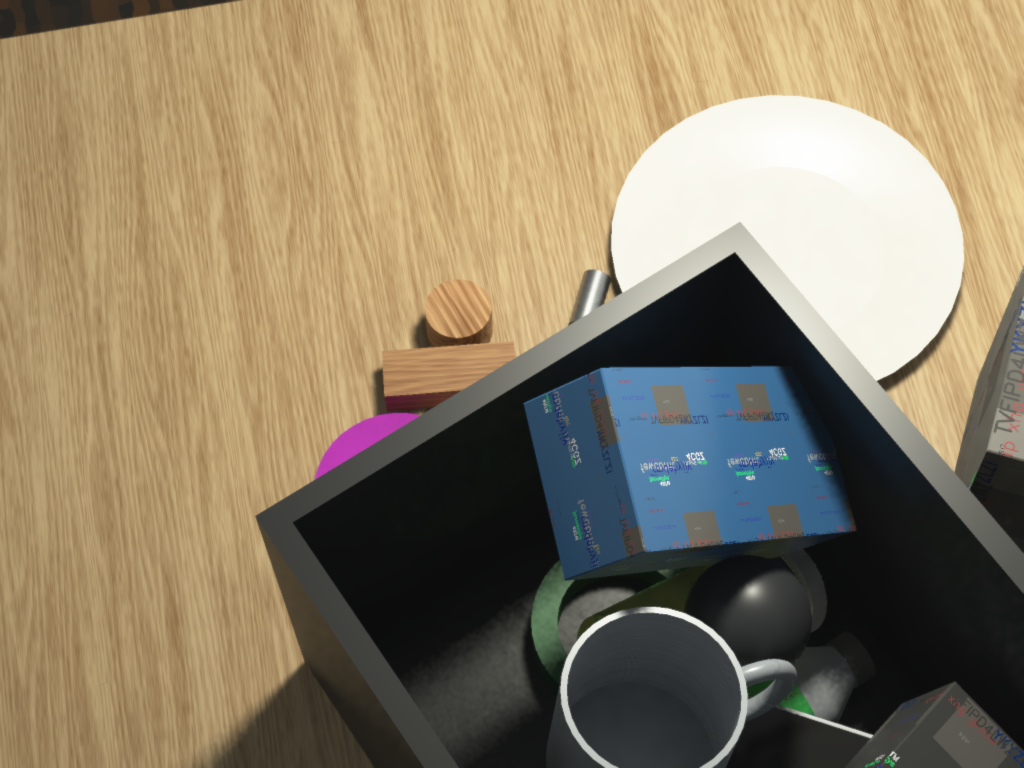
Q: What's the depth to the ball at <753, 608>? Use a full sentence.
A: Measured from the camera, the ball at <753, 608> is 3.4 feet away.
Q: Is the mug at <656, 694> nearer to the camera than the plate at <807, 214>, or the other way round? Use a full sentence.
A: Measured from the camera, the closer of the plate at <807, 214> and the mug at <656, 694> is the mug.
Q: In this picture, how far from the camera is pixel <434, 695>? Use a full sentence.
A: The distance from the camera to pixel <434, 695> is 3.9 feet.
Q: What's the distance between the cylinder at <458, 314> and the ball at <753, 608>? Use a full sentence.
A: The estimated distance from the ball at <753, 608> to the cylinder at <458, 314> is 1.1 feet.
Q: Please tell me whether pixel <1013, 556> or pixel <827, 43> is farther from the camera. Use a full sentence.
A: From the camera's viewpoint, the farther of pixel <1013, 556> and pixel <827, 43> is pixel <827, 43>.
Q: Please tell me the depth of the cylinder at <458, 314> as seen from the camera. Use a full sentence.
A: Seen from the camera, the cylinder at <458, 314> lies at a depth of 4.2 feet.
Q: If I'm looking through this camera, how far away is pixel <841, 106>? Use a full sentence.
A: From the lens, pixel <841, 106> is about 4.5 feet away.
